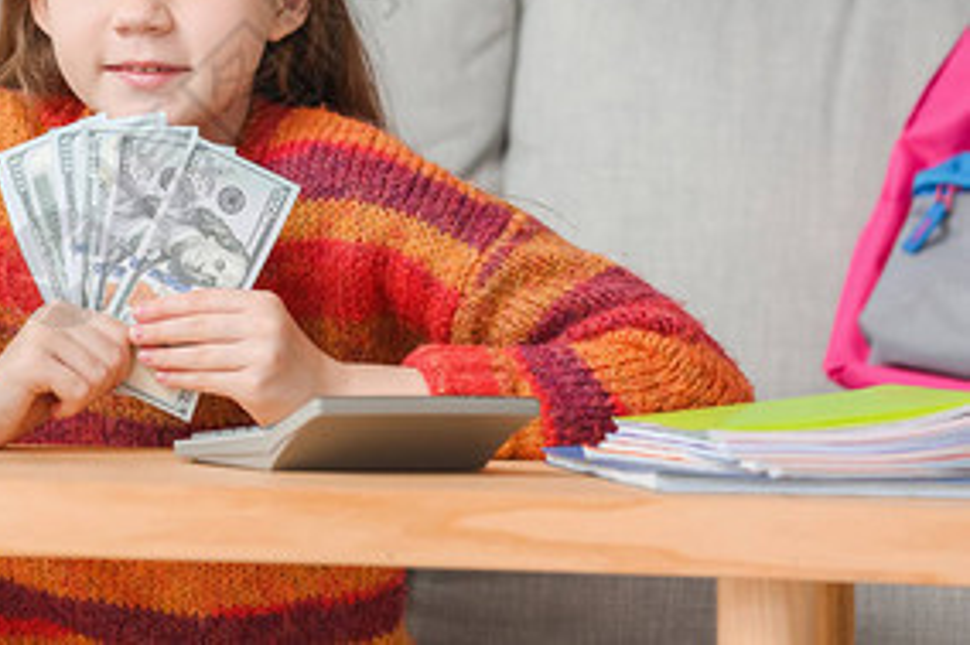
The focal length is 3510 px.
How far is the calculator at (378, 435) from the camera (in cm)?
193.2
